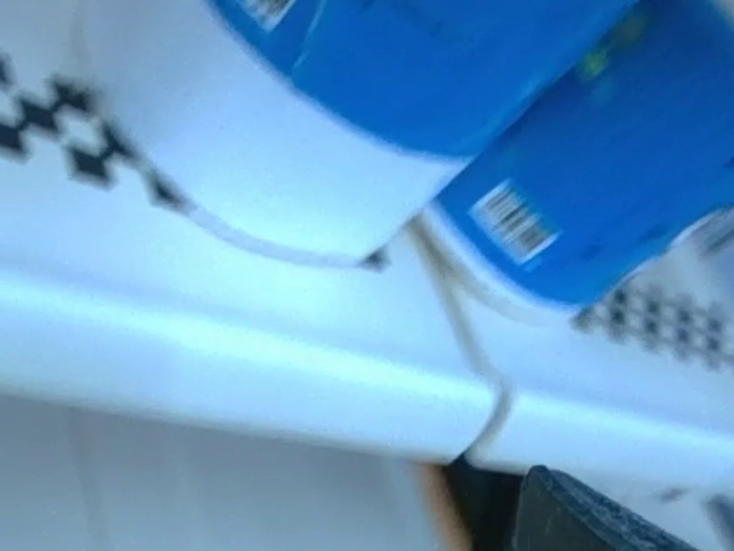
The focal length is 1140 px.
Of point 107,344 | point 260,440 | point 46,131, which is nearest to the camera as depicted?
point 107,344

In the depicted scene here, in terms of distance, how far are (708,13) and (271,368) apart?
0.149 meters

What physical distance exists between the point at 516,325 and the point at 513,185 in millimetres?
56

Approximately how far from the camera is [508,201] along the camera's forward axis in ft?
1.139

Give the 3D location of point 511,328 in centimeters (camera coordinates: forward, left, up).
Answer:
(37.6, -4.5, -1.8)

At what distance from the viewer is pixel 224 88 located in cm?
27.6

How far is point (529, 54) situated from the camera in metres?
0.275

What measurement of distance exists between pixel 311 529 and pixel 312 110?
33.8 cm

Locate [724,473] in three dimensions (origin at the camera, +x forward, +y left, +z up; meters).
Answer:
(0.435, -0.130, -0.074)

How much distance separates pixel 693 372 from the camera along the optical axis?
0.469m

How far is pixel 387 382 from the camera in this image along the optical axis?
297 millimetres

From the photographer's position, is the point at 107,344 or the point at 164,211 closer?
the point at 107,344

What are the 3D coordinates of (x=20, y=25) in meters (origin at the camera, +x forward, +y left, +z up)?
(0.289, 0.091, 0.065)

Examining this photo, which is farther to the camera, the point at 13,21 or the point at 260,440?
the point at 260,440

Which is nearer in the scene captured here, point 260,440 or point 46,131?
point 46,131

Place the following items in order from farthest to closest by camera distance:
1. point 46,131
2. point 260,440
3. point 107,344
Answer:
point 260,440
point 46,131
point 107,344

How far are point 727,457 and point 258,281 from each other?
22.8 centimetres

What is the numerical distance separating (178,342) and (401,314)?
3.60 inches

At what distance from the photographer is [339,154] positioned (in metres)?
0.283

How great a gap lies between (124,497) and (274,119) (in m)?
0.268

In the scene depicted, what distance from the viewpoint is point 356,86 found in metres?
0.274

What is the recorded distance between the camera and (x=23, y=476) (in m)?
0.459

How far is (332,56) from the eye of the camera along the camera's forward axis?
0.887 ft
